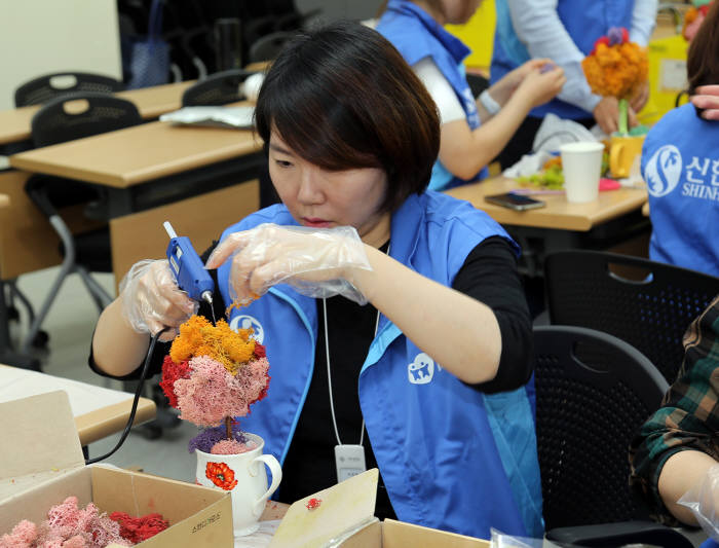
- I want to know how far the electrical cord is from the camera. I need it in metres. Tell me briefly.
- It's roughly 1.99m from the lens.
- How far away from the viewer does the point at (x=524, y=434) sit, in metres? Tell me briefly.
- Around 1.96m.
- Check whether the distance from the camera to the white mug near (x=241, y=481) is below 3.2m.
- yes
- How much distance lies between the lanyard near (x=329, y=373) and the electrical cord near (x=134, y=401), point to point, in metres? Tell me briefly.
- About 0.27m, straight-line.
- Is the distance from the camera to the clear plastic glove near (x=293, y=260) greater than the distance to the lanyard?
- no
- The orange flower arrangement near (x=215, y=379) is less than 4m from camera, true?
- yes
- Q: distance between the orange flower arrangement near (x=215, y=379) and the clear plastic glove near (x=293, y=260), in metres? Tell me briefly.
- Best guess: 0.20m.
